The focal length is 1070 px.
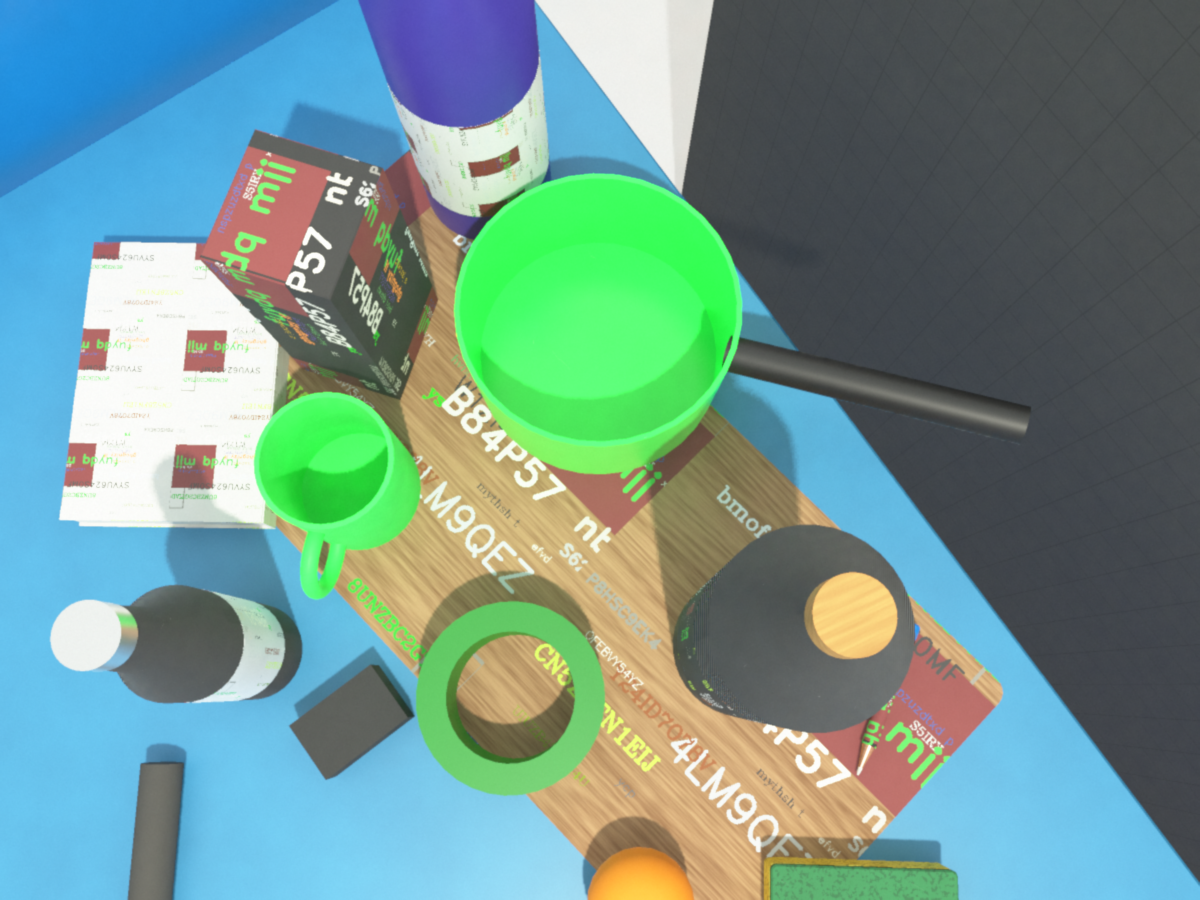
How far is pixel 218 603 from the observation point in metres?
0.555

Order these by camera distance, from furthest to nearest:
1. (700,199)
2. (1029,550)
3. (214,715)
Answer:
(700,199), (1029,550), (214,715)

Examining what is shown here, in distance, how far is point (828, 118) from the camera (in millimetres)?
1078

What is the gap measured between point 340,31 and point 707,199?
32.06 inches

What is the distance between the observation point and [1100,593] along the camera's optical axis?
3.810ft

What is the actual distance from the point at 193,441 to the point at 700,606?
0.361 meters

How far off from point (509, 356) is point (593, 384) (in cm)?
6.0

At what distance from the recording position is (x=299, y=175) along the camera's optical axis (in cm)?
54.4

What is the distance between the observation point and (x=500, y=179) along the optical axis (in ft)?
2.160

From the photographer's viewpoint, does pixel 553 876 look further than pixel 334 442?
No

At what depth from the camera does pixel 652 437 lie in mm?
618

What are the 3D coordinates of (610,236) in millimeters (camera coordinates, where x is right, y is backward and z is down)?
(7, -727, -145)

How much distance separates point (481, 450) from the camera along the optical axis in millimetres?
711

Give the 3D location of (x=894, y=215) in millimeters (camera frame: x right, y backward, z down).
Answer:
(296, -1075, -236)

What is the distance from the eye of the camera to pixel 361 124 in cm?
76.2

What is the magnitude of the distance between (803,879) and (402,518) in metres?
0.324

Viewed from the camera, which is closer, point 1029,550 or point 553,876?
point 553,876
